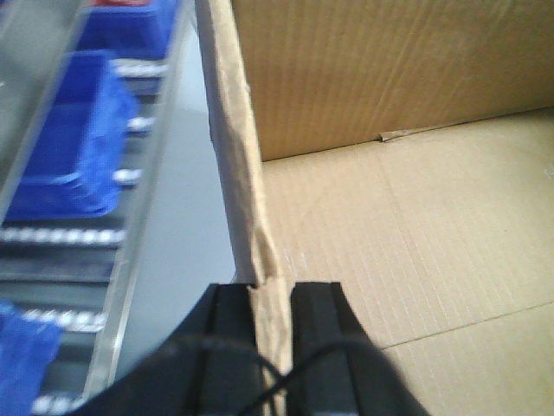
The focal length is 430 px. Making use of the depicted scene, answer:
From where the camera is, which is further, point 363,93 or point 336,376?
point 363,93

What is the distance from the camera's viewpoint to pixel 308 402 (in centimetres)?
7.0

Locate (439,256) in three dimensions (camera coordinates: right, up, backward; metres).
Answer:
(0.122, -0.048, -0.306)

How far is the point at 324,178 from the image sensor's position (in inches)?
12.93

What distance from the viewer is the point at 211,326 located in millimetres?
93

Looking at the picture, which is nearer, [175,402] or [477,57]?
[175,402]

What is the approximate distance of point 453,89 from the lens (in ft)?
1.008

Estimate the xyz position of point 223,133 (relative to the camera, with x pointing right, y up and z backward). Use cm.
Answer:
(-1.2, 1.5, -11.4)

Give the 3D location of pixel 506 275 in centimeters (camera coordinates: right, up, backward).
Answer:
(16.7, -6.0, -30.0)

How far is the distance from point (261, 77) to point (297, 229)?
0.112 meters

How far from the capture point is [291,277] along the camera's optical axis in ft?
0.950

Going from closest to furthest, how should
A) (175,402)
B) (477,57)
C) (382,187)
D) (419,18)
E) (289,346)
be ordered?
(175,402) → (289,346) → (419,18) → (477,57) → (382,187)

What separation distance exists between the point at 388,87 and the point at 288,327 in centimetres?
23.2

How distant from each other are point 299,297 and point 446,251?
0.240m

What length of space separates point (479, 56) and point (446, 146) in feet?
0.282

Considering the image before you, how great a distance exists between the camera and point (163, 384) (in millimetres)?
71

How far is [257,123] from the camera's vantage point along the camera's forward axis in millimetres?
291

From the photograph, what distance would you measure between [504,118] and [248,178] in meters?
0.332

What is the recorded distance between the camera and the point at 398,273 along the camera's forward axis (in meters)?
0.298

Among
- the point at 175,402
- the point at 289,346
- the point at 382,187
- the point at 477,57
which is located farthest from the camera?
the point at 382,187

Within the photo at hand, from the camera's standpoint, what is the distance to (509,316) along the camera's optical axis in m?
0.287

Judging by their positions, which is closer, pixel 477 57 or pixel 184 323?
pixel 184 323
